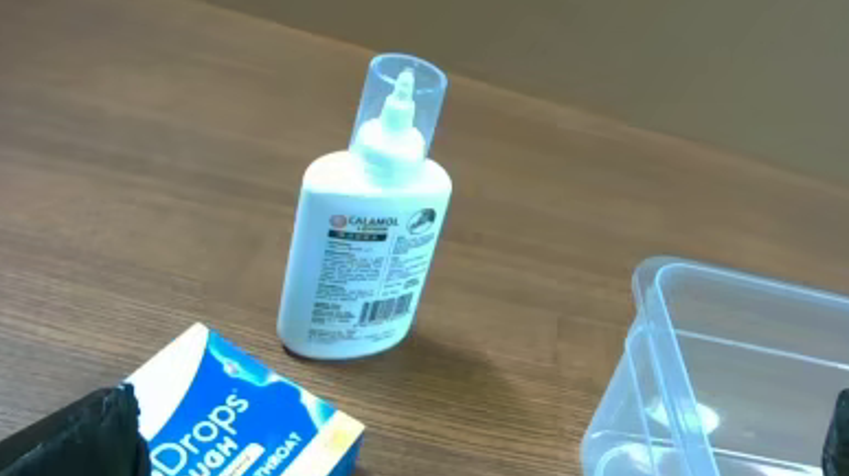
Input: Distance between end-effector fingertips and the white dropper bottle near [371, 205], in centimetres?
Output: Around 18.2 cm, I'd say.
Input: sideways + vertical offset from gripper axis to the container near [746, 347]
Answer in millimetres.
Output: The sideways and vertical offset from the gripper's axis to the container near [746, 347] is 108 mm right and 125 mm down.
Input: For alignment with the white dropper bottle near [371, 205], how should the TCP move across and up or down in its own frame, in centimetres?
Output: Move the gripper 4.4 cm left and 5.9 cm down.
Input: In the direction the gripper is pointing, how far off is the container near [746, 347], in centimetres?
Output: It's 16.5 cm.
